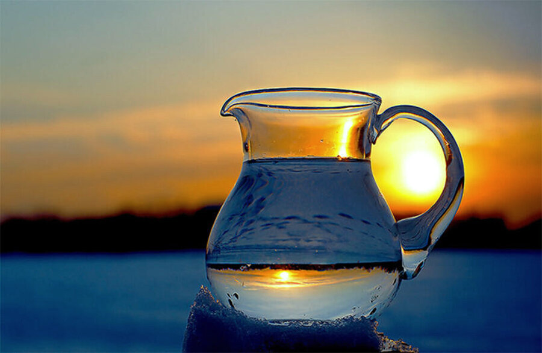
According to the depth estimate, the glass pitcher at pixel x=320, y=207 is 23.9 in from the camera.
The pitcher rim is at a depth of 25.8 in.
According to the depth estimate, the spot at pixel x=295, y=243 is 23.5 in from the camera.
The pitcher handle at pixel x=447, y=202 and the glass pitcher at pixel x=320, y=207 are 3.9 in apart.
